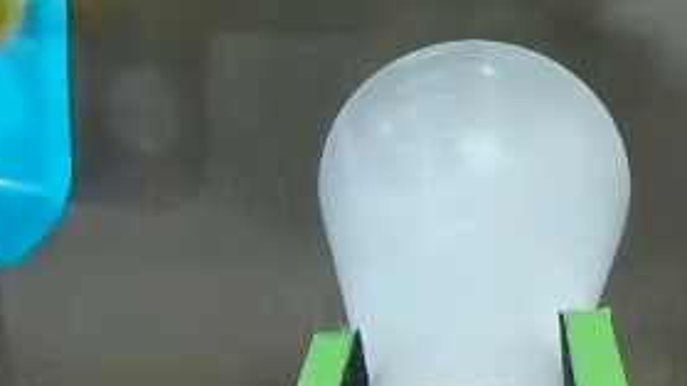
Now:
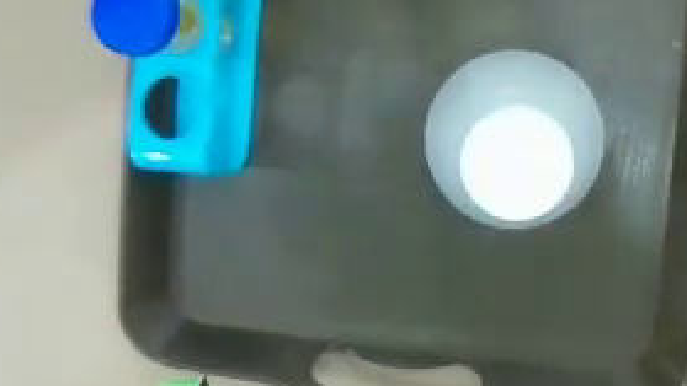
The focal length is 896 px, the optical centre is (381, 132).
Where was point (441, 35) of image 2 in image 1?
[371, 1]
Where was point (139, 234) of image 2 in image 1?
out of view
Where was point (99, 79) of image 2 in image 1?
out of view
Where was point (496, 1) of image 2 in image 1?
out of view
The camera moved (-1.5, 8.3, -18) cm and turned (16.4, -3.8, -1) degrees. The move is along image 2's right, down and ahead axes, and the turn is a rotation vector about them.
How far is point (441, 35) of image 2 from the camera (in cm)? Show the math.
Match in image 1: (371, 1)
Lens distortion: small
Corrected for the turn = (371, 1) rotated by (-16.4, 3.8, 1) degrees = (431, 260)
Parallax in y = 260 - 35 = 225 px
Pixels from centre = 260 - 132 = 128 px
Depth = (focal length × move down - pixels from centre × move ahead) / parallax = (896 × 8.3 - 128 × (-18)) / 225 = (7436.8 - (-2304)) / 225 = 9740.8 / 225 = 43.3 cm
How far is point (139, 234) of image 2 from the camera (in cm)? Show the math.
Match in image 1: out of view, so can't triangulate
Depth by eye ≈ 44.0 cm
